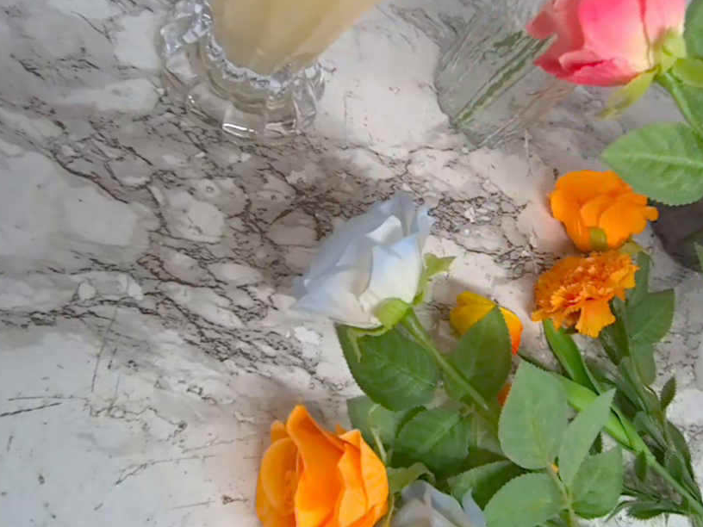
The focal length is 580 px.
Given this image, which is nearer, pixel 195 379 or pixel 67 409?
pixel 67 409

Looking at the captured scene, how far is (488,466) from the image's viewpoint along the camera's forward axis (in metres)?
0.29

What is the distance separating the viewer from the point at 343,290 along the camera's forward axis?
26.7 cm

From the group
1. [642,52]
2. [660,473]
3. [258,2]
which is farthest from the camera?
[660,473]

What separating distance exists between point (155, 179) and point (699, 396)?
405 mm

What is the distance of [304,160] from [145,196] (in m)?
0.09

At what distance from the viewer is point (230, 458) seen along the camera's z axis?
11.12 inches

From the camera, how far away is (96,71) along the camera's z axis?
30.9cm

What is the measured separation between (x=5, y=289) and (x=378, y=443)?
0.17 metres

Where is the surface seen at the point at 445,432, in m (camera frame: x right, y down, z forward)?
(0.051, 0.083, 0.300)

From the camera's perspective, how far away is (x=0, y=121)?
11.31 inches

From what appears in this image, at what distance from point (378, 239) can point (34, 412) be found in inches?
6.15

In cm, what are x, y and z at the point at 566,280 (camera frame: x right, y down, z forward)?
(13.9, 1.0, 35.5)

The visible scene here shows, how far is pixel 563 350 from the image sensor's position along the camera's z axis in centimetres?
36.2

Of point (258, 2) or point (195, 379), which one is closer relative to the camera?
point (258, 2)

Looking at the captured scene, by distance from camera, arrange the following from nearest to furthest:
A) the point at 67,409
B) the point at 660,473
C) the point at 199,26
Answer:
1. the point at 67,409
2. the point at 199,26
3. the point at 660,473

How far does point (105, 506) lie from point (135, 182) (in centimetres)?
13.8

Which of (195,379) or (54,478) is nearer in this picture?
(54,478)

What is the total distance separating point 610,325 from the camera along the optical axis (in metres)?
0.37

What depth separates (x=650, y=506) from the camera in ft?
1.18

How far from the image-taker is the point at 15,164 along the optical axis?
28.5 cm

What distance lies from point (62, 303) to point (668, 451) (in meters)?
0.36

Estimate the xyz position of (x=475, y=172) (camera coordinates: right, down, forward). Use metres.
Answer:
(0.087, -0.058, 0.388)
